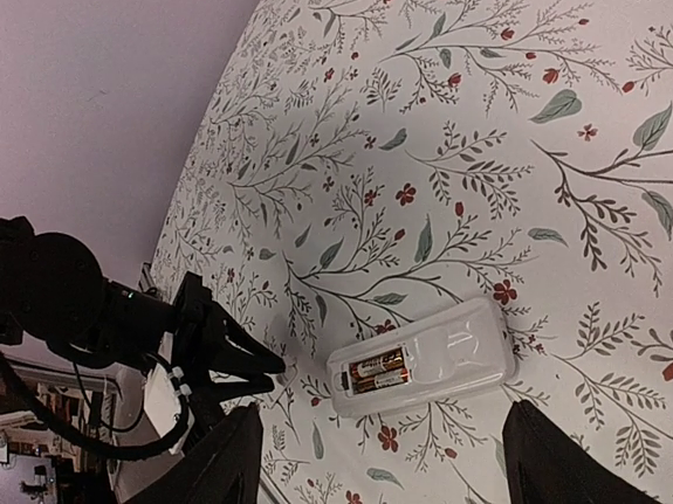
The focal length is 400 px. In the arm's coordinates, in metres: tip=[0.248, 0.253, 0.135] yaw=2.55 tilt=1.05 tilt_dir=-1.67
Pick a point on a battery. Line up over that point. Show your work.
Battery: pixel (391, 360)
Spot straight below the gripper: (538, 399)
Error right in the image ≈ -0.081 m
Error up in the image ≈ 0.031 m
Image right, in the arm's axes = (cos(yaw), sin(yaw)) = (cos(2.55), sin(2.55)) = (-0.830, 0.558)
Image up, in the arm's axes = (-sin(yaw), cos(yaw)) = (-0.558, -0.830)
Move = error right × image right + error up × image up = -0.081 × (-0.830, 0.558) + 0.031 × (-0.558, -0.830) = (0.050, -0.071) m
Target = tip + move = (0.248, 0.253) + (0.050, -0.071) = (0.298, 0.182) m
Length of the move = √(0.050² + (-0.071)²) = 0.087 m
Lined up before moving (within 0.02 m)? 0.087 ≥ 0.02, so no
